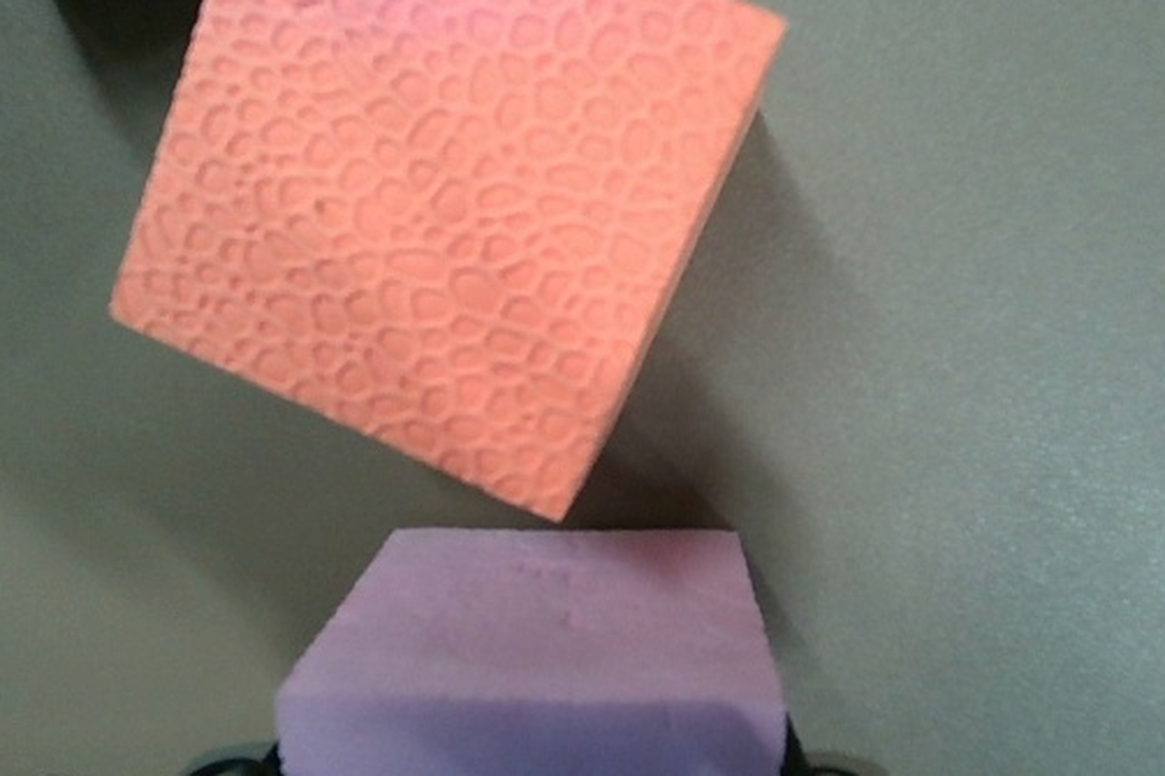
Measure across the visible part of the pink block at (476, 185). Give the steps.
Real span ≈ 5.8 cm
Edge pixels: (189, 60), (679, 274)
Span in the image = √((679 − 189)² + (274 − 60)²) = 535 px
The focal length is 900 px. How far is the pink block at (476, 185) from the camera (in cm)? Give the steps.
Depth = focal length × real span / span in the image = 900 × 5.8 / 535 = 9.8 cm
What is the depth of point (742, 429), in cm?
16.1
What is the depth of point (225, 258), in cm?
10.1
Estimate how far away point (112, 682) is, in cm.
18.4
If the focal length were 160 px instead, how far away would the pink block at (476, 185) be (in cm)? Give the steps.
Depth = focal length × real span / span in the image = 160 × 5.8 / 535 = 1.7 cm
